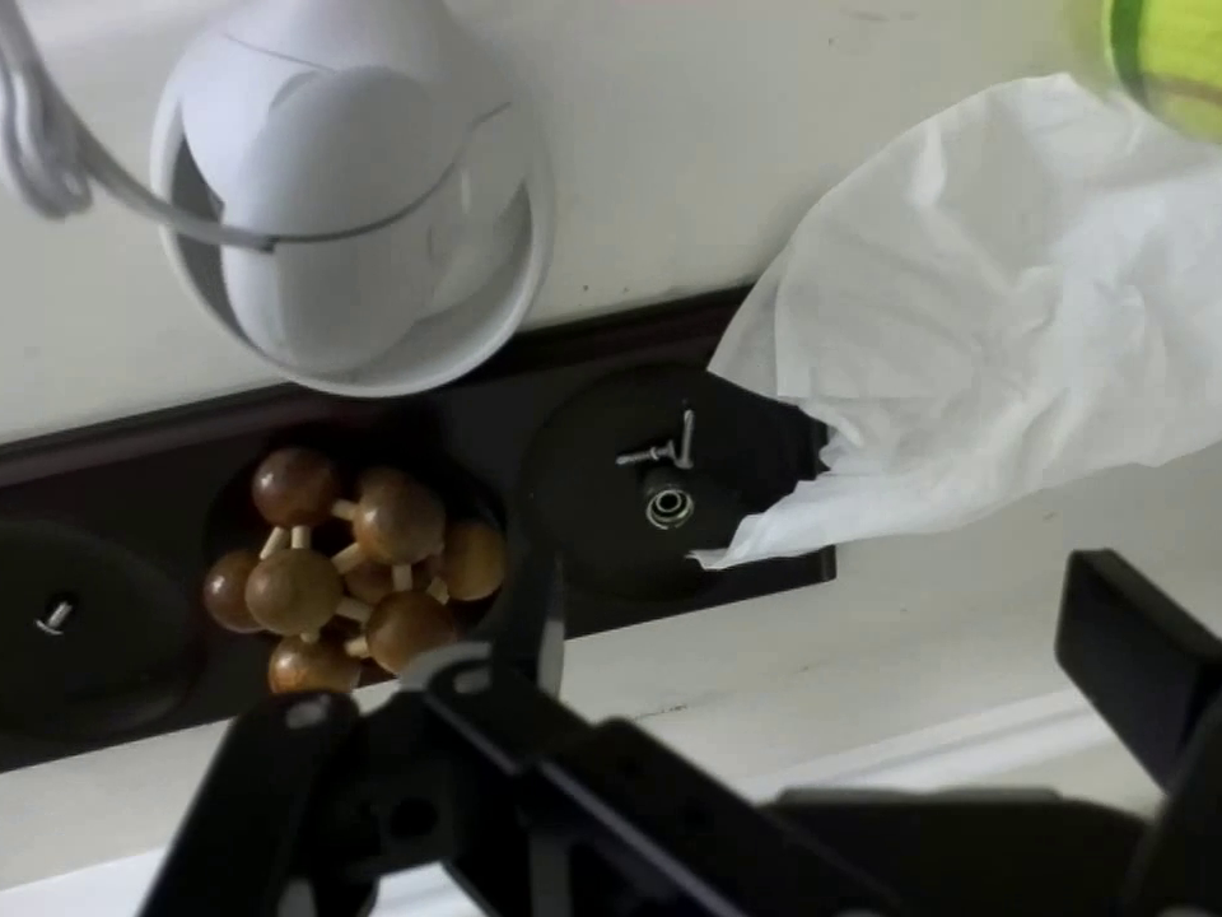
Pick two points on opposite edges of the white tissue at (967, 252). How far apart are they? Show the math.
Physical size ≈ 10.9 cm
Opposite edges: (927, 121), (1040, 487)
Size in pixels = √((1040 - 927)² + (487 - 121)²) = 383 px
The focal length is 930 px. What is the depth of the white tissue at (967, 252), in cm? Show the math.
Depth = focal length × physical size / size in pixels = 930 × 10.9 / 383 = 26.5 cm
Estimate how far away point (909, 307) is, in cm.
26.6
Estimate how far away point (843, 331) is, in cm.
26.1
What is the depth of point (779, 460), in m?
0.297
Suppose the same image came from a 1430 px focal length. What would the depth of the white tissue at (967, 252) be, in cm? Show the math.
Depth = focal length × physical size / size in pixels = 1430 × 10.9 / 383 = 40.7 cm
